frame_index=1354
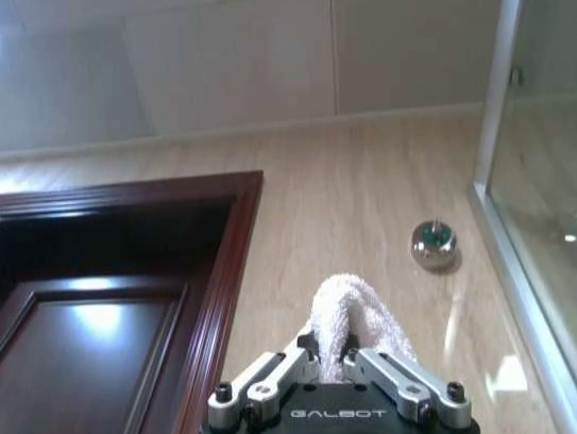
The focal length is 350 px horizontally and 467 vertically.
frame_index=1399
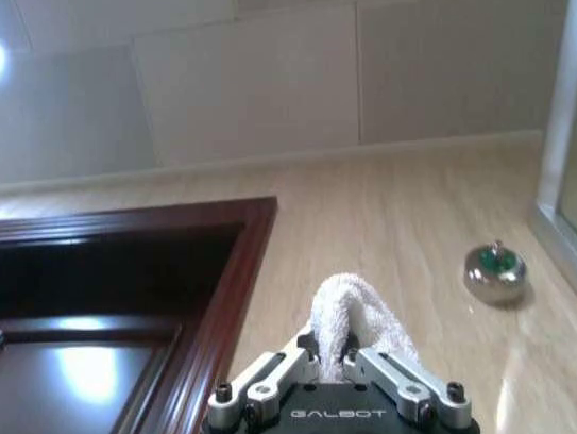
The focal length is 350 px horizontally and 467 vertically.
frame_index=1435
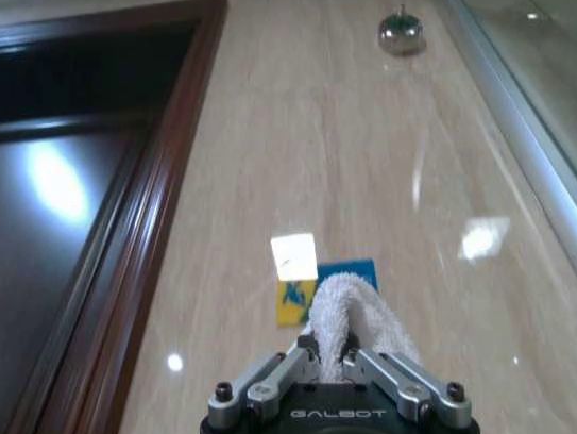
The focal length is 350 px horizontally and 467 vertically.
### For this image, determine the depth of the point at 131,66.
94.4 centimeters

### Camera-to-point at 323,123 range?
59.7 centimeters

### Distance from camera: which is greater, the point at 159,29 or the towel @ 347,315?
The point at 159,29

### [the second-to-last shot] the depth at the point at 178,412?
44.4 centimeters

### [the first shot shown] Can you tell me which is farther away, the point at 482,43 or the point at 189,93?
The point at 189,93

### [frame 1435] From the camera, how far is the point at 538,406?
30.3 centimeters

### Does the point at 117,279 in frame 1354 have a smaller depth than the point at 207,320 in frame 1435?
No

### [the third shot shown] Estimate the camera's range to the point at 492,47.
58.9 centimeters

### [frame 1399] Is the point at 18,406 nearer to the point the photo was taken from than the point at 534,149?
Yes

